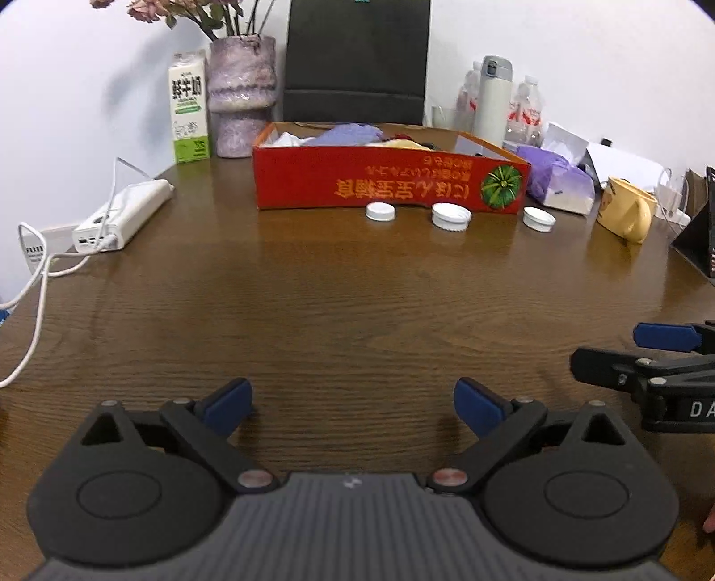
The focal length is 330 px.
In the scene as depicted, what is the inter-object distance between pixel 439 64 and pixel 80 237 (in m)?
0.705

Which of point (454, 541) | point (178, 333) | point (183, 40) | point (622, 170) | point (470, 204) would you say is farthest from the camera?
point (622, 170)

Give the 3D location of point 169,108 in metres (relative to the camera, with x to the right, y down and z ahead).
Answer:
(-0.415, -0.427, 0.572)

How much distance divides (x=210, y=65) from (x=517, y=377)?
65.7cm

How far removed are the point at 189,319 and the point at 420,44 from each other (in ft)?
1.861

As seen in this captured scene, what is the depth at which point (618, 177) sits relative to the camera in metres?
0.583

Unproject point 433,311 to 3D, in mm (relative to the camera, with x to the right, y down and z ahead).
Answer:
(53, 8, 221)

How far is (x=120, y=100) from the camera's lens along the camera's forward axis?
1.754ft

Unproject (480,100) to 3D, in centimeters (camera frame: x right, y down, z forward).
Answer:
(23.6, -37.4, 51.7)

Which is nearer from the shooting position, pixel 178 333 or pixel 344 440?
pixel 344 440

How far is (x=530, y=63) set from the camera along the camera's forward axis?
1.783ft

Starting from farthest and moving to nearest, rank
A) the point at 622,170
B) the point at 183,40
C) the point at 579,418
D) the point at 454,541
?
1. the point at 622,170
2. the point at 183,40
3. the point at 579,418
4. the point at 454,541

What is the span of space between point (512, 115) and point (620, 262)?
17.56 inches

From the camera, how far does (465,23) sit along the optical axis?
498mm

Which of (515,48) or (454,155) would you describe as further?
(515,48)

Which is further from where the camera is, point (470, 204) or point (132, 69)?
point (132, 69)

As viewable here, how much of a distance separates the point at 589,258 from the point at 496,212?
0.428 ft

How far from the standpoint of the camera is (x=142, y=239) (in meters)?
0.293

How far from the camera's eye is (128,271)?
0.248m

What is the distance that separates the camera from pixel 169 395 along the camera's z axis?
153 millimetres

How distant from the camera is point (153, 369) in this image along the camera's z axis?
16.6 centimetres

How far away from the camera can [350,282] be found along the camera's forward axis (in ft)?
0.801

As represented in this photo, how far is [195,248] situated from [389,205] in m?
0.215
